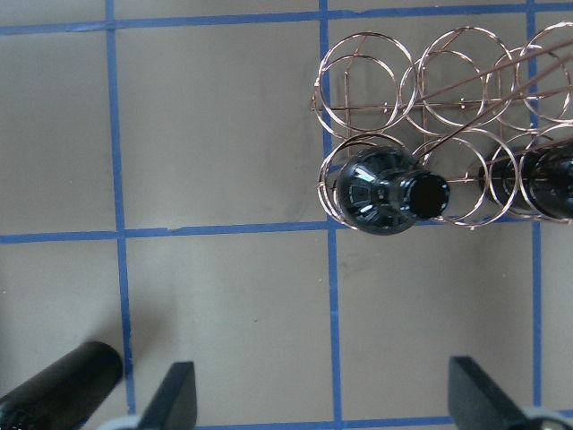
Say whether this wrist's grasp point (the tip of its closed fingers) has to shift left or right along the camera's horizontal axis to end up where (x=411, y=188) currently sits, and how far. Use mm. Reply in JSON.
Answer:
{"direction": "right", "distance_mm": 54}

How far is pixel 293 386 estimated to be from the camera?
0.487 meters

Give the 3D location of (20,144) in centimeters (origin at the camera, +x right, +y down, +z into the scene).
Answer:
(-31.2, -7.8, 47.3)

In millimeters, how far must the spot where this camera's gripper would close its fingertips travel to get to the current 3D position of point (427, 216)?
107

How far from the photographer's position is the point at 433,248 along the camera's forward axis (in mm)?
480

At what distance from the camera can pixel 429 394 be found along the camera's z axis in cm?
48.8

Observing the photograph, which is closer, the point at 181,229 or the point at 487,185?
the point at 487,185

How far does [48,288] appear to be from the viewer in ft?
1.581

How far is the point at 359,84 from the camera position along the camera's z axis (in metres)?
0.471

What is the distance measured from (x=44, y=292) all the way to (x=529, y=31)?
0.635 meters

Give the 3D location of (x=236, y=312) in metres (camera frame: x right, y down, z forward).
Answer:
(-0.064, 0.117, 0.483)

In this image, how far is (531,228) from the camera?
47.9 centimetres

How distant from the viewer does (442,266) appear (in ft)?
1.577

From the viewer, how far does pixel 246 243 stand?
1.572ft

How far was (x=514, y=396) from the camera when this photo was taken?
488 millimetres

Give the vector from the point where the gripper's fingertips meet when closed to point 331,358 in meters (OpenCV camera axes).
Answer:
(0.036, 0.112, 0.326)

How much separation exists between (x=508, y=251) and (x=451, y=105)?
181 mm

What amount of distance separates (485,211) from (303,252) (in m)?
0.215

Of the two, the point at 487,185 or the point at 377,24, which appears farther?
the point at 377,24

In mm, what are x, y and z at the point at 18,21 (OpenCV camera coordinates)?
(-311, -217, 466)

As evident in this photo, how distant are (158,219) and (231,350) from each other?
175mm

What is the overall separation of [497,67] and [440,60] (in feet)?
0.207

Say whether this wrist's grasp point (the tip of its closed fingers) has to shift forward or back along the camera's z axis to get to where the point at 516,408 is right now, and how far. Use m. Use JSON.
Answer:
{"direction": "back", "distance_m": 0.047}

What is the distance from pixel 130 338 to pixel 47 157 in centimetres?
23.0

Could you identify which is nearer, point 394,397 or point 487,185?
point 487,185
